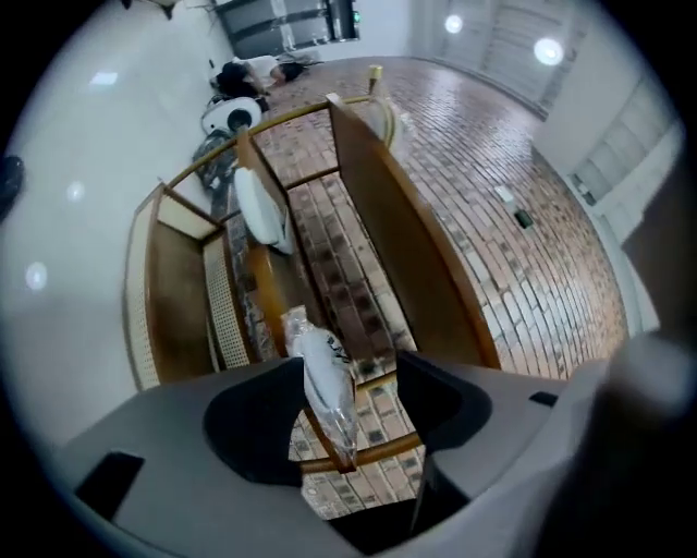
- what is distance of the spot at pixel <347, 316> to the camera
Report lengths in metres. No need to be exact.
- Roughly 0.50 m.
- Which is nearer to the camera, would you say: the spot at pixel <473, 219> or the spot at pixel <363, 179>?
- The spot at pixel <363, 179>.
- Who's closer to the camera, the spot at pixel <357, 312> or the spot at pixel <245, 154>?
- The spot at pixel <245, 154>.
- Find the distance between the spot at pixel <444, 293> and the camera. Report lengths in metres. No need to be exact.
- Roughly 0.21 m.
- Quick check: how far is the spot at pixel <357, 312> from the spot at pixel <444, 293>? Report lengths in metres. No need to be exact.
- Roughly 0.33 m.
